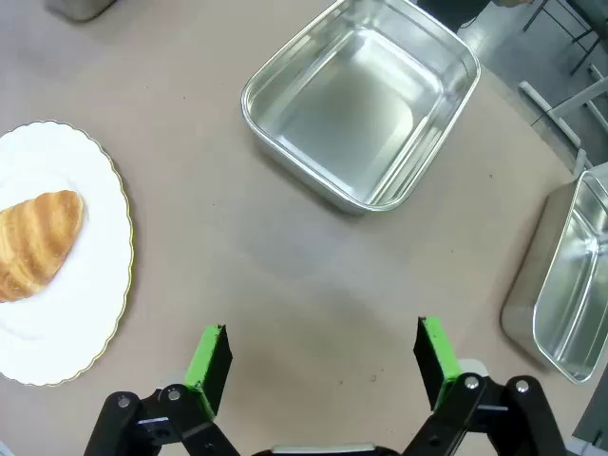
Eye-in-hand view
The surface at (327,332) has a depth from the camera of 24.8 centimetres.
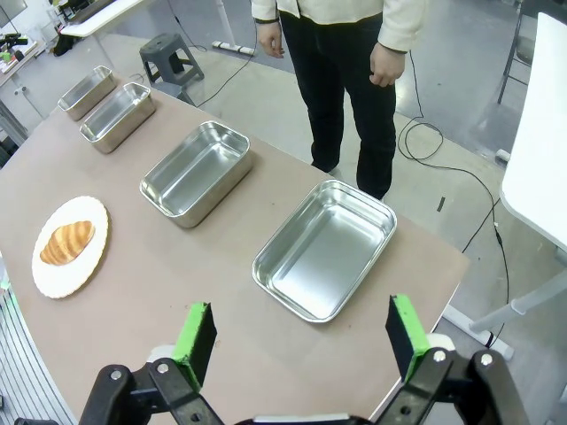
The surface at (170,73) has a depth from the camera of 202.2 centimetres.
